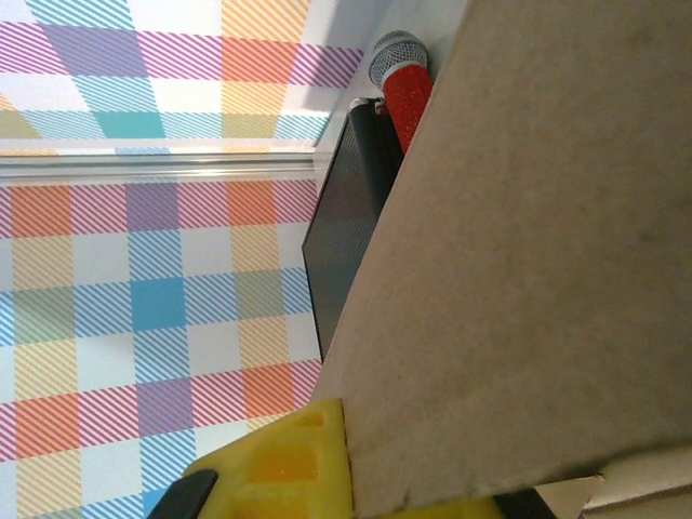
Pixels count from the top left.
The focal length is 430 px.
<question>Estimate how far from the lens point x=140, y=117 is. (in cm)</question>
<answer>About 61.5 cm.</answer>
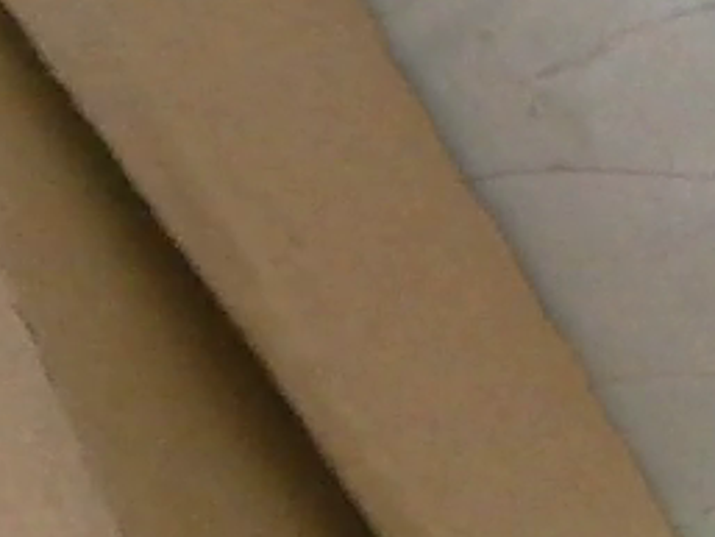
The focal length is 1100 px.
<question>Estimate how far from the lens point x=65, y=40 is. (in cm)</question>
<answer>About 10.8 cm.</answer>
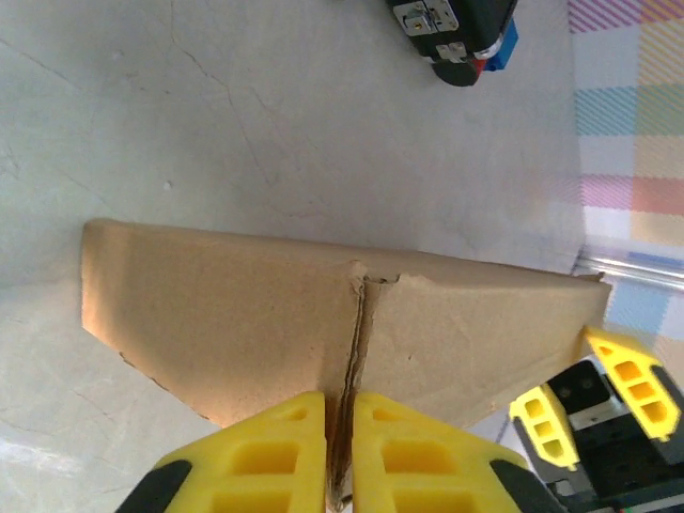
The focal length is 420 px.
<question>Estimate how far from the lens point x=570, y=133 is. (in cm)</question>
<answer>About 65.1 cm.</answer>
